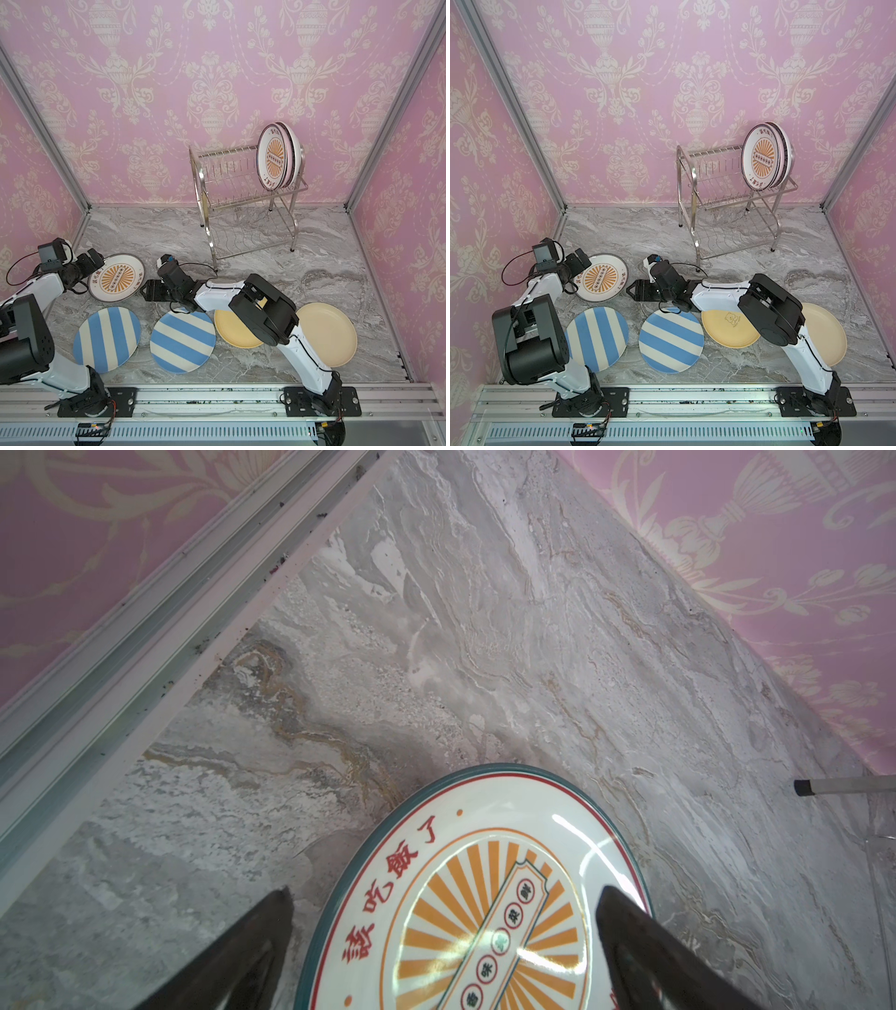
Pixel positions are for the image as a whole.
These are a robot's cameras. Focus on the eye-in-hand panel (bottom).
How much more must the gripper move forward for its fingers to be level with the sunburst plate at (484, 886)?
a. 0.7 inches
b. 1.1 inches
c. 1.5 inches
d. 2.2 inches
d
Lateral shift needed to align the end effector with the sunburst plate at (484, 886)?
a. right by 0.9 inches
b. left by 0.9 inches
a
